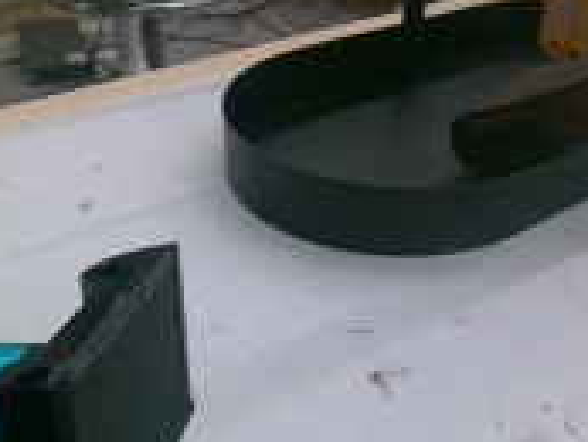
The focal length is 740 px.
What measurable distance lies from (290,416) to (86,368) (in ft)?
0.47

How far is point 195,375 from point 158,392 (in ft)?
0.45

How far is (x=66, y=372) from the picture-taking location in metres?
0.07

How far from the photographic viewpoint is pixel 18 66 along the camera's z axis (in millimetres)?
2188

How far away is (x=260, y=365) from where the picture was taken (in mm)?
231

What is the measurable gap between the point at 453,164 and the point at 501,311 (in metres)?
0.11

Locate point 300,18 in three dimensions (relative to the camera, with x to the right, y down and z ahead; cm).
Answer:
(3.0, -66.6, 252.6)

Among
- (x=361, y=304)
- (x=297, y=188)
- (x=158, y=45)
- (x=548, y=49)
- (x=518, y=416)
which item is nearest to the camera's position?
(x=518, y=416)

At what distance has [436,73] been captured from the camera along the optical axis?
0.43m

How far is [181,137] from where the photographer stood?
0.37 metres

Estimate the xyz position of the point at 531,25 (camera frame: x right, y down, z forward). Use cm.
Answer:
(15.1, -12.3, 46.6)

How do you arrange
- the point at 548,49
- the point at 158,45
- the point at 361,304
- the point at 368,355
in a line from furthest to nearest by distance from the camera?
the point at 158,45, the point at 548,49, the point at 361,304, the point at 368,355

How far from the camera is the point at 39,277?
27.4cm

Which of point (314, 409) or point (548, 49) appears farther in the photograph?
point (548, 49)

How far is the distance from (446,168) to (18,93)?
1.90 metres

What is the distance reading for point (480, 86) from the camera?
42.0 centimetres

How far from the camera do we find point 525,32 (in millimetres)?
465

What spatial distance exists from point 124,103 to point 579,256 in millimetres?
248

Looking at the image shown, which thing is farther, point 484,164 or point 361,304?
point 484,164

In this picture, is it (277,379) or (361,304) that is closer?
(277,379)

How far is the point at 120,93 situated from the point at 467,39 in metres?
0.20

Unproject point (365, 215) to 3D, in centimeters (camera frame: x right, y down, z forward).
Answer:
(2.7, -0.2, 27.2)

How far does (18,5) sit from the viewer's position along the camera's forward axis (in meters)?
2.26
